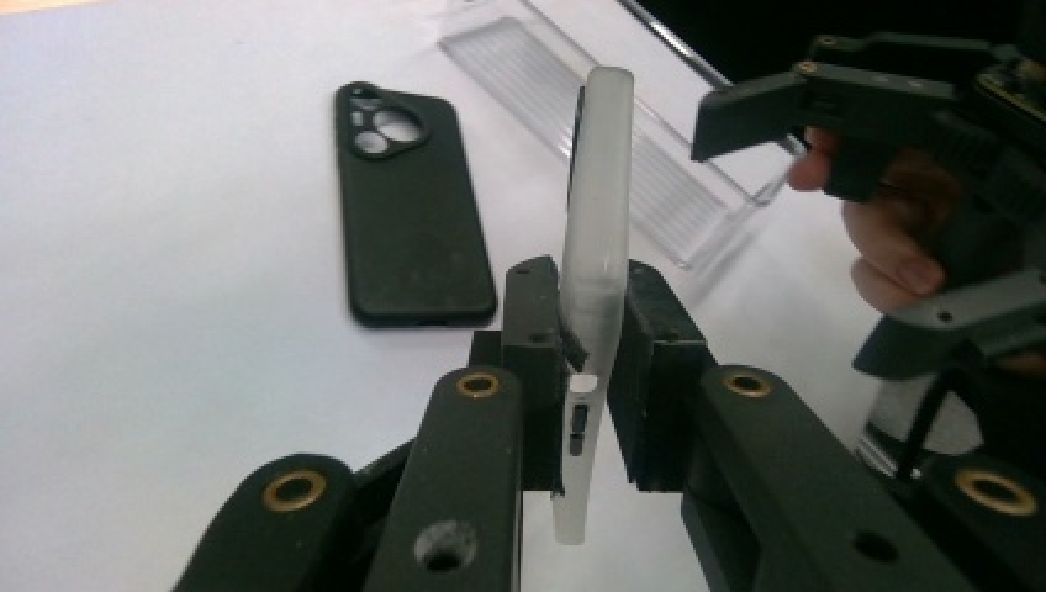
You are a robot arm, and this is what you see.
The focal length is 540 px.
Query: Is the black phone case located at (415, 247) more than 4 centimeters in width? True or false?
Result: true
